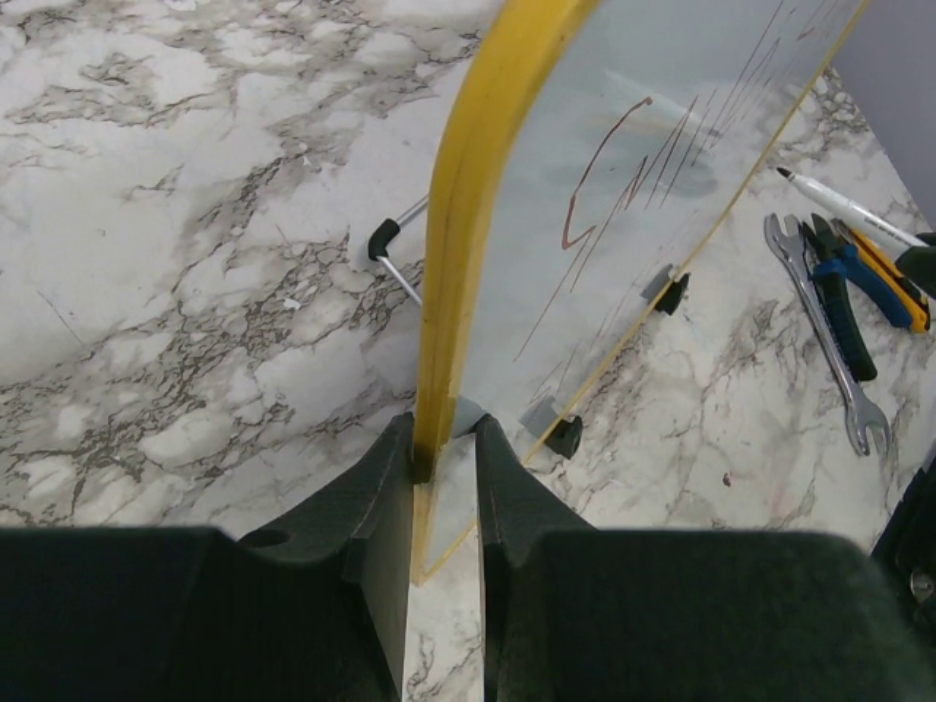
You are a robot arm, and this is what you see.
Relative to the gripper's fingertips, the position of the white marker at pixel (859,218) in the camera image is higher.
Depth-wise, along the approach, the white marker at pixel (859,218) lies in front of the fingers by 14.0 cm.
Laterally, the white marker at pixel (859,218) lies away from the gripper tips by 18.9 cm right.
